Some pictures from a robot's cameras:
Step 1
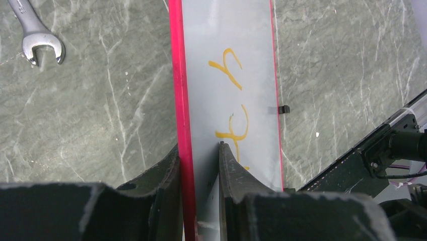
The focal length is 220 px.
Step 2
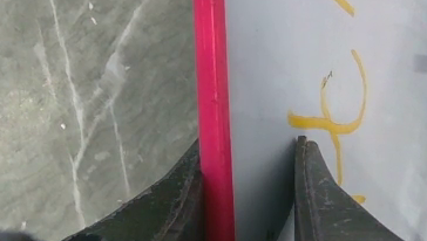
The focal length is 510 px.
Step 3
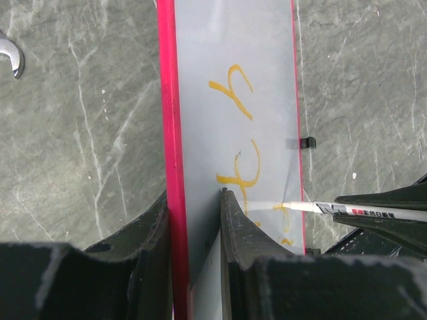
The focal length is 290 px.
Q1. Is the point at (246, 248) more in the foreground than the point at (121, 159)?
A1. yes

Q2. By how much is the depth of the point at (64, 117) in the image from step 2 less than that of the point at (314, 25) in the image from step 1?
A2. 11.3 cm

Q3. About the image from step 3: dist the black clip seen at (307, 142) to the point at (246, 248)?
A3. 32.8 cm

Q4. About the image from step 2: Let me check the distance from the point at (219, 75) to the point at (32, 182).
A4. 24.0 cm

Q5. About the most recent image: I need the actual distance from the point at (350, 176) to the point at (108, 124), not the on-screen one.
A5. 34.8 cm

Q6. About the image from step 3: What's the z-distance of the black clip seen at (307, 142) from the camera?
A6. 38.1 cm

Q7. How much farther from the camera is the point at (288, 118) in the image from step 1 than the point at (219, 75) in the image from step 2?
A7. 30.0 cm

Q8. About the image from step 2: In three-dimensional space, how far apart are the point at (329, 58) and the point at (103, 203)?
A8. 20.7 cm

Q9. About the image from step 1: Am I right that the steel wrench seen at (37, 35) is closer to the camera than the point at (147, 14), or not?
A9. yes

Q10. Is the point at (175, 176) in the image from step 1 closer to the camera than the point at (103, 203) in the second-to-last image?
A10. yes

